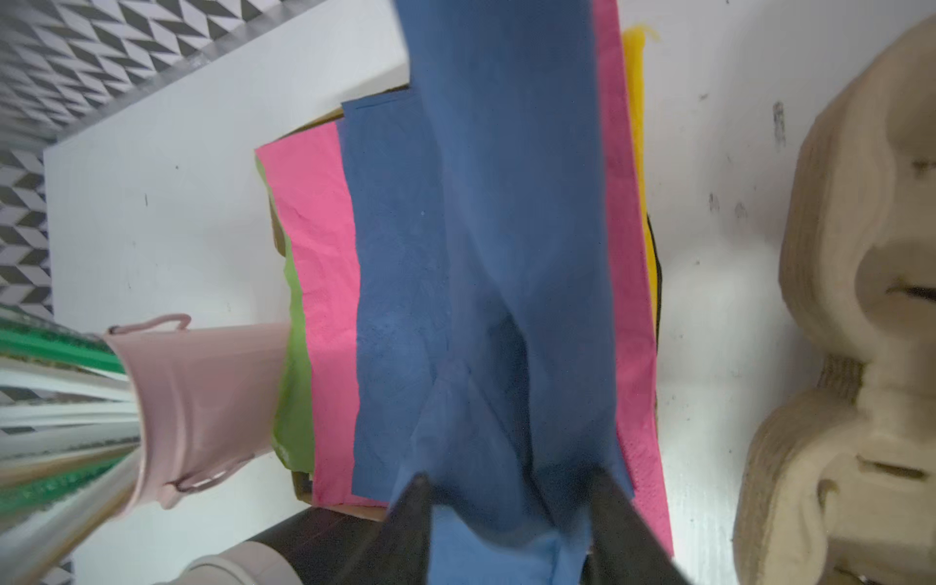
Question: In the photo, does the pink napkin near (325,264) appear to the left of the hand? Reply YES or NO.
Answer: YES

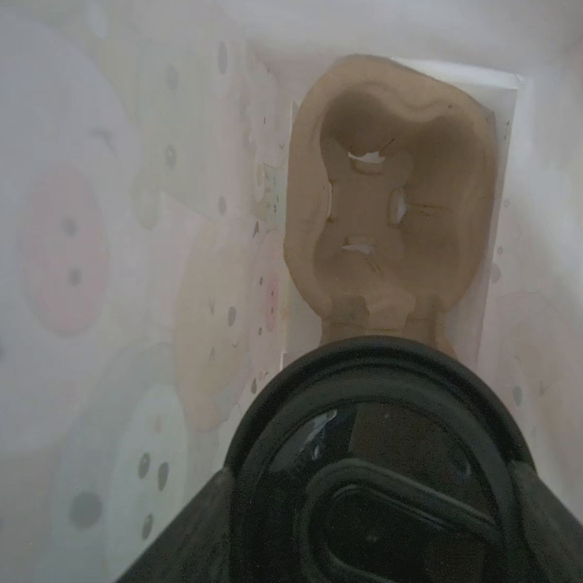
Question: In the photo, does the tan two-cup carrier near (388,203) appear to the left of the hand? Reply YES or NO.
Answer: NO

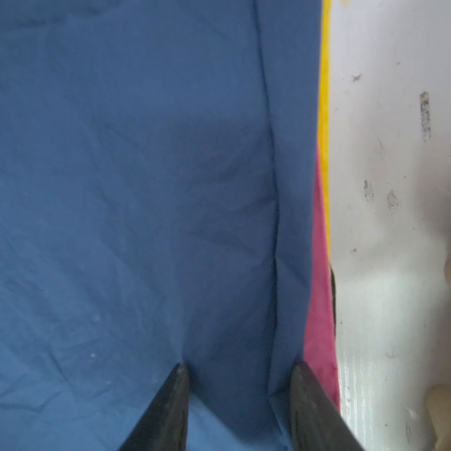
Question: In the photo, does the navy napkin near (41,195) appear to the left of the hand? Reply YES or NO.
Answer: YES

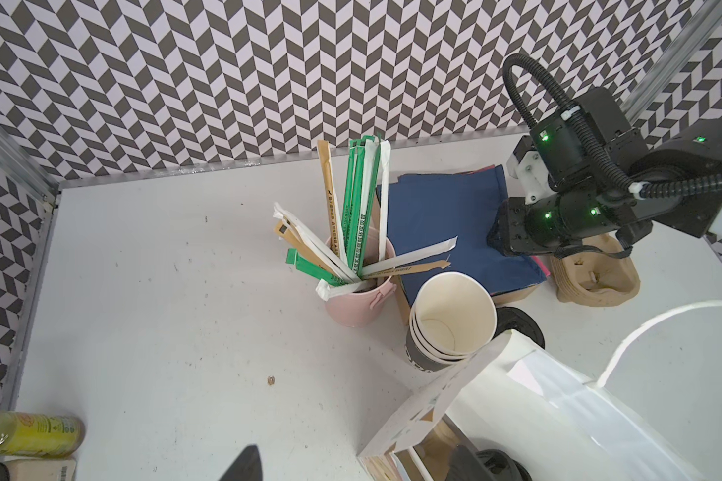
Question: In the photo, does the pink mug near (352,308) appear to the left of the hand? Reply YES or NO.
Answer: NO

